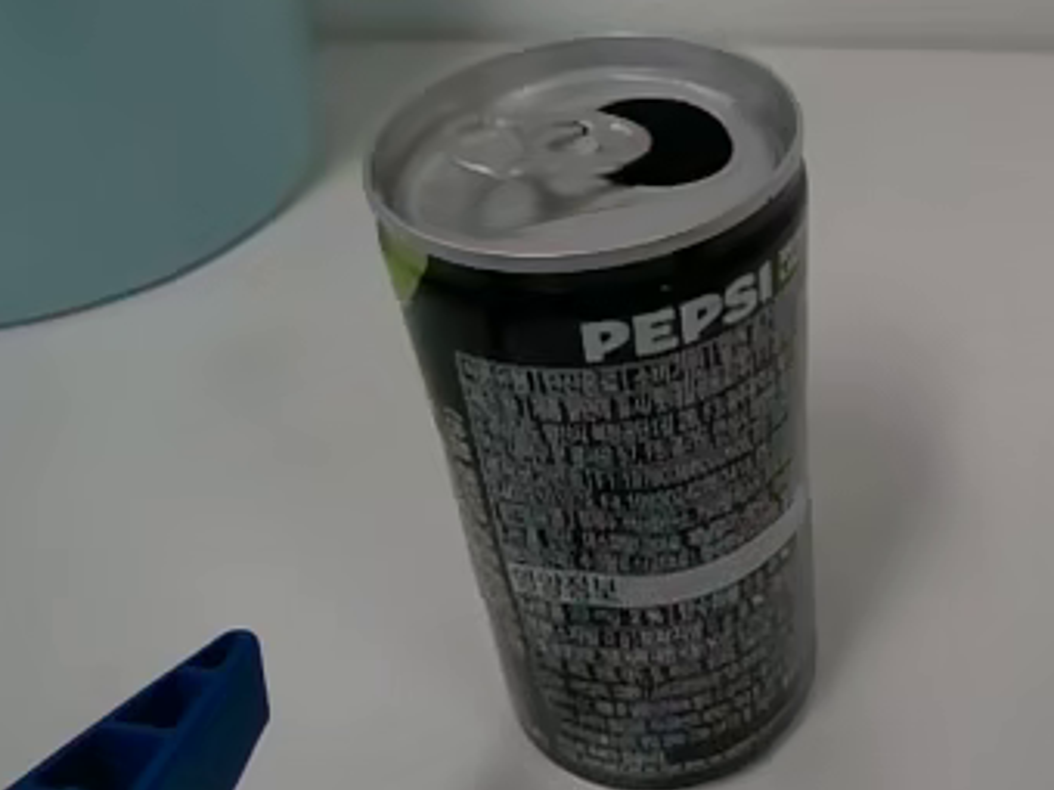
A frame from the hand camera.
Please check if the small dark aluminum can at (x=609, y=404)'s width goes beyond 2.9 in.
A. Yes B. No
B.
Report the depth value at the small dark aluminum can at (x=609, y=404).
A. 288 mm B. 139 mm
B.
